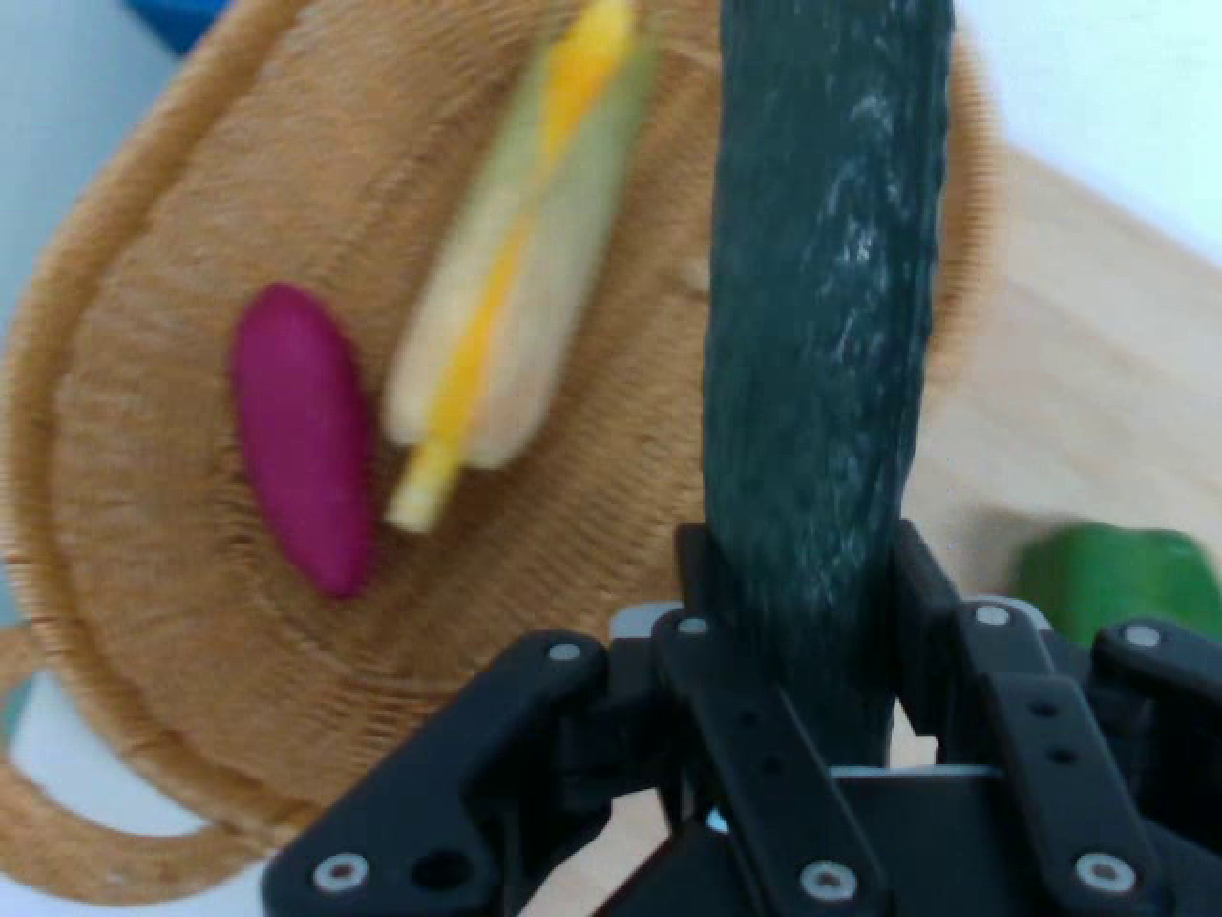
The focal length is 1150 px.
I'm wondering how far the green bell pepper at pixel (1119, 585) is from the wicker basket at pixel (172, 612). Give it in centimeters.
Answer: 31.4cm
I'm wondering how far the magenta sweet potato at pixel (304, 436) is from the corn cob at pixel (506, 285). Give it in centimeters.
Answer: 8.8cm
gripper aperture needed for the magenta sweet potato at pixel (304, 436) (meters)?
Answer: 0.046m
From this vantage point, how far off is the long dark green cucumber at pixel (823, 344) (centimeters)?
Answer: 16.2cm
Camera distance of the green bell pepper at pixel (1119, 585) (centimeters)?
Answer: 34.2cm
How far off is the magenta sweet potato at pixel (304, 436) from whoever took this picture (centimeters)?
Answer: 39.5cm
